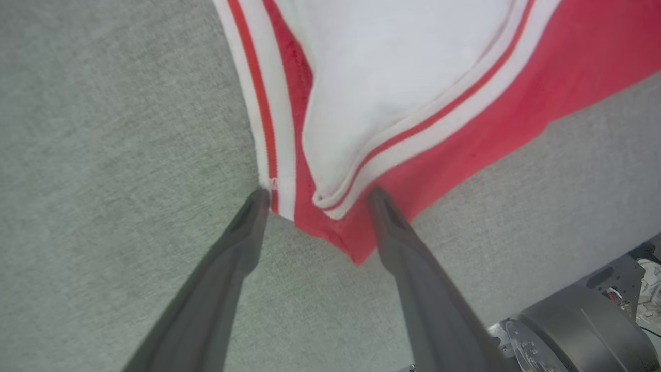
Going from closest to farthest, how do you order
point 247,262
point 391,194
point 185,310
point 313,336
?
point 185,310 → point 247,262 → point 391,194 → point 313,336

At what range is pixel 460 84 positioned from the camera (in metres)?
0.096

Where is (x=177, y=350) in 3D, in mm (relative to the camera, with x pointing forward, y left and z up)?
(53, 33, -37)

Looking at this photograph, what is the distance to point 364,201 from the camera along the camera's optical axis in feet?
0.351

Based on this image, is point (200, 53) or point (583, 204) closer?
point (200, 53)

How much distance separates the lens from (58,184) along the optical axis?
0.312 ft

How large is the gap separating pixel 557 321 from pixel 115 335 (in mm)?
472

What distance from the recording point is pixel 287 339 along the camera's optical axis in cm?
12.7

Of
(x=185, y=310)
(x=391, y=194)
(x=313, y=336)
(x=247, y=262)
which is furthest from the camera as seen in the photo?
(x=313, y=336)

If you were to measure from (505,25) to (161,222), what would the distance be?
0.156 metres

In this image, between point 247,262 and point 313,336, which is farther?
point 313,336

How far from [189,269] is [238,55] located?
0.091 meters

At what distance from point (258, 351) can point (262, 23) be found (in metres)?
0.150

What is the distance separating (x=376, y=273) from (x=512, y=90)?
99 mm

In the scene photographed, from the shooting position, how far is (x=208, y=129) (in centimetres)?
9.5

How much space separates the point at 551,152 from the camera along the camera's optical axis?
11.5 centimetres

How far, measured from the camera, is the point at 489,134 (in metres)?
0.106

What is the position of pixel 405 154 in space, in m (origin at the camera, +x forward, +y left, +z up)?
(0.102, -0.030, 0.010)

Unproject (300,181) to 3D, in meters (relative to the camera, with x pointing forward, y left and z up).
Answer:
(0.103, 0.012, -0.001)

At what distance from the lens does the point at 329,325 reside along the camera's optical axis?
12.9 centimetres

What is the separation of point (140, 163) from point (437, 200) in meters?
0.125

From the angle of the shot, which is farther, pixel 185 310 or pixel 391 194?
pixel 391 194

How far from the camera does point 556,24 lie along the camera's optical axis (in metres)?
0.094
